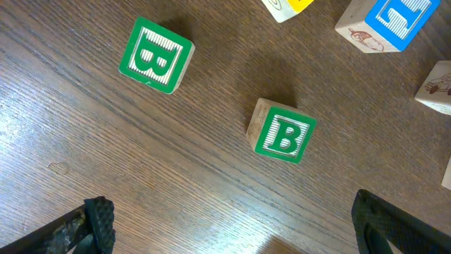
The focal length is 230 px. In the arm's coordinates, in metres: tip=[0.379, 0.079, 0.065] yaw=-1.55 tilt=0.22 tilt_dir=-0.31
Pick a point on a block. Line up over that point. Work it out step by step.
Block: pixel (158, 52)
Where the gripper would land: (218, 148)
Error right in the image ≈ -0.031 m
Error up in the image ≈ 0.065 m
Image right, in the arm's axes = (cos(yaw), sin(yaw)) = (cos(-1.55), sin(-1.55)) = (0.021, -1.000)
Image up, in the arm's axes = (-sin(yaw), cos(yaw)) = (1.000, 0.021)
Move = error right * image right + error up * image up = -0.031 * (0.021, -1.000) + 0.065 * (1.000, 0.021) = (0.064, 0.032) m
Target = tip + move = (0.379, 0.079) + (0.064, 0.032) = (0.443, 0.111) m
Distance to move = sqrt(0.064^2 + 0.032^2) = 0.072 m
Lined up to begin with (within 0.02 m)? 0.072 >= 0.02, so no
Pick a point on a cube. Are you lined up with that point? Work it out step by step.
Cube: pixel (379, 24)
Where the gripper would land: (218, 148)
Error right in the image ≈ 0.086 m
Error up in the image ≈ 0.080 m
Image right, in the arm's axes = (cos(yaw), sin(yaw)) = (cos(-1.55), sin(-1.55)) = (0.021, -1.000)
Image up, in the arm's axes = (-sin(yaw), cos(yaw)) = (1.000, 0.021)
Move = error right * image right + error up * image up = 0.086 * (0.021, -1.000) + 0.080 * (1.000, 0.021) = (0.082, -0.084) m
Target = tip + move = (0.379, 0.079) + (0.082, -0.084) = (0.461, -0.005) m
Distance to move = sqrt(0.082^2 + (-0.084)^2) = 0.117 m
Lined up (within 0.02 m)? 0.117 >= 0.02, so no
